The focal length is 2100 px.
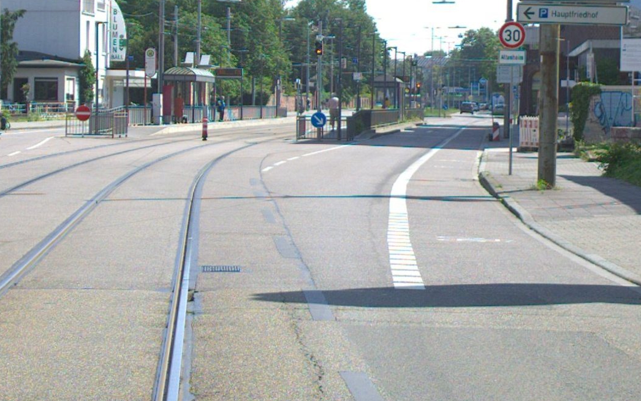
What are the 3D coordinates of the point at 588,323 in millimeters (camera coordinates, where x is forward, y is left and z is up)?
(14749, -1870, -849)

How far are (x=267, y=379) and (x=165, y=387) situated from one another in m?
0.65

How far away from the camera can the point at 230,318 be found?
569 inches

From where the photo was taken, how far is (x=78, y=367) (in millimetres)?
11656

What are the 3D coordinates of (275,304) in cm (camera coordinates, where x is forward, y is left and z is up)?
(1542, 33, -76)

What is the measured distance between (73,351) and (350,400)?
235 centimetres

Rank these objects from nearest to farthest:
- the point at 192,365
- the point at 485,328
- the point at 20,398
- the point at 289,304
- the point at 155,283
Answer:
1. the point at 20,398
2. the point at 192,365
3. the point at 485,328
4. the point at 289,304
5. the point at 155,283

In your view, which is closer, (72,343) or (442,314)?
(72,343)

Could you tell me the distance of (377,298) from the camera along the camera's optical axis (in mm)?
16092

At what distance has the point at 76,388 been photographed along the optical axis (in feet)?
35.5

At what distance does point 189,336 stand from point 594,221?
1504cm

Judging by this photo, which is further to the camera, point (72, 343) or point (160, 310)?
point (160, 310)

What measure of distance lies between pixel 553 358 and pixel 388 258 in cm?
728

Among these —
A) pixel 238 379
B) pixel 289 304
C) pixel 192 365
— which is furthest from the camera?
pixel 289 304

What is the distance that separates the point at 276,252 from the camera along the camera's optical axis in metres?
20.6

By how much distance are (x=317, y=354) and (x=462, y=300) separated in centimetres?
381

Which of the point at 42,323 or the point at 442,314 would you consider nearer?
the point at 42,323

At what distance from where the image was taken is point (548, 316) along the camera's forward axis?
49.7 feet

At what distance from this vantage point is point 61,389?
10.8 metres

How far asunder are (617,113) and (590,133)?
1068 millimetres

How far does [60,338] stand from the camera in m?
13.1

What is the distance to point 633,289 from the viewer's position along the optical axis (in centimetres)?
1771

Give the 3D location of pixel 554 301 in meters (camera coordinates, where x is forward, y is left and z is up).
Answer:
(16.22, -1.79, -0.77)
